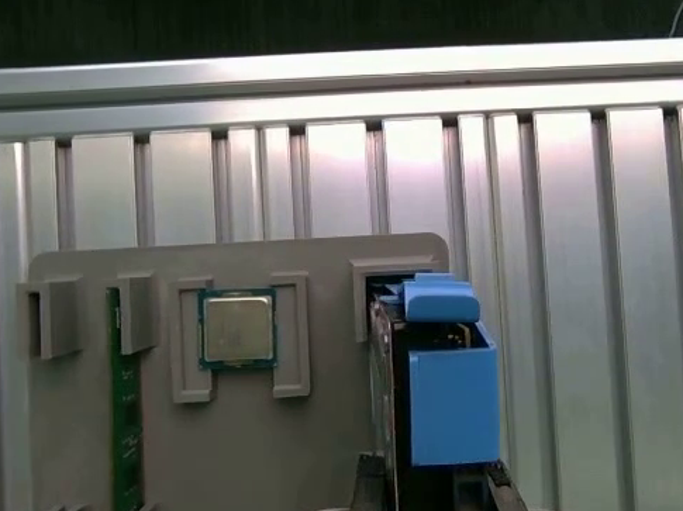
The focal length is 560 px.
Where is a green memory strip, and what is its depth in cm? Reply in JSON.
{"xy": [127, 496], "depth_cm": 25.2}
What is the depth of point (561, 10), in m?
1.142
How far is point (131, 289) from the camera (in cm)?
25.1
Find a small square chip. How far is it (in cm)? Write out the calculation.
Pixel: (237, 327)
Opposite edges: (236, 291), (238, 368)
Size in pixels = sqrt((238 - 236)^2 + (368 - 291)^2) = 77 px
Real size ≈ 3.7 cm
Distance = focal length * real size / size in pixels = 560 * 3.7 / 77 = 26.9 cm
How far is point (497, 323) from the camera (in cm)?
28.7
